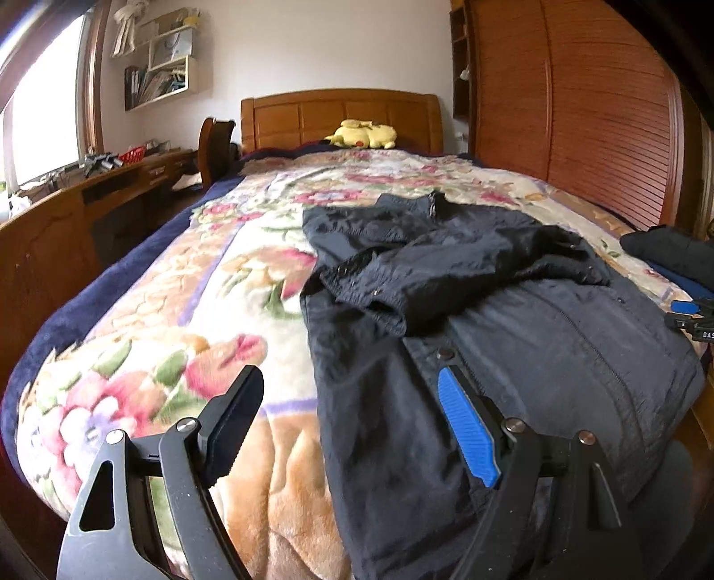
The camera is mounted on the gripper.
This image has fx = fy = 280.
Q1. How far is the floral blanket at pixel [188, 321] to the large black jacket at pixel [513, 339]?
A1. 33.2 cm

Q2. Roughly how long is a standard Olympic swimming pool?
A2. An Olympic swimming pool is 50 metres long.

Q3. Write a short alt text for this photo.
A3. A wide-angle view of a bedroom with black gripper fingers reaching towards a bed.

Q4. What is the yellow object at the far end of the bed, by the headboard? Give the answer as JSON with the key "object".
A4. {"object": "plush toy"}

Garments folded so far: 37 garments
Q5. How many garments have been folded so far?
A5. 37 garments

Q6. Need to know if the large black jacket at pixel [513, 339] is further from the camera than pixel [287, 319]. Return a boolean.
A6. false

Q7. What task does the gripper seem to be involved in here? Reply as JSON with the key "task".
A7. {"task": "handling or folding a dark jacket laid out on a bed"}

